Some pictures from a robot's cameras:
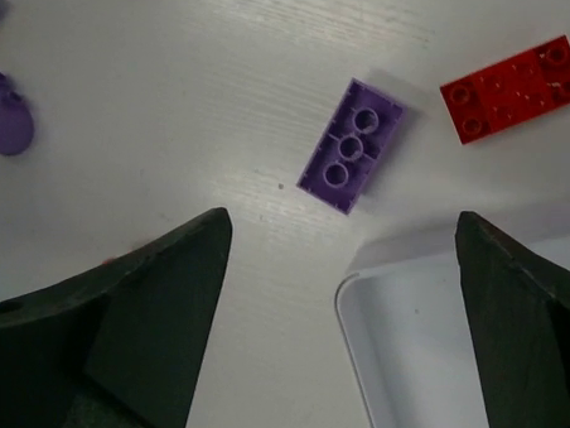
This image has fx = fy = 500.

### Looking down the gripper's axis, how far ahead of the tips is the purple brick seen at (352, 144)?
86 mm.

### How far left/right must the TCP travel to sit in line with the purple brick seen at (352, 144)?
1 mm to the right.

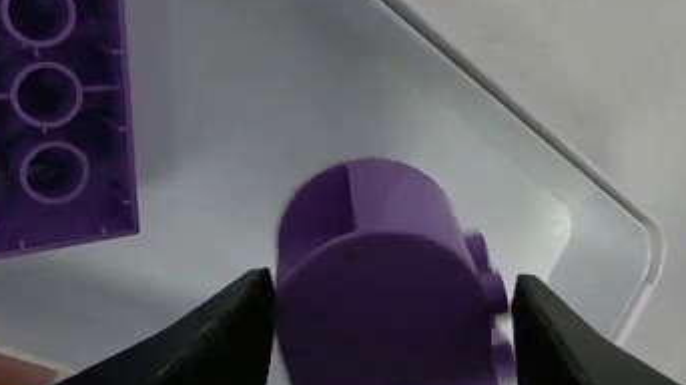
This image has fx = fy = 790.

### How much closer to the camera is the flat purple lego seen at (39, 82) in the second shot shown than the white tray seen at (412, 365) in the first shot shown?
128 mm.

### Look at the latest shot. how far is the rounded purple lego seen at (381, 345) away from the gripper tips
16 mm.

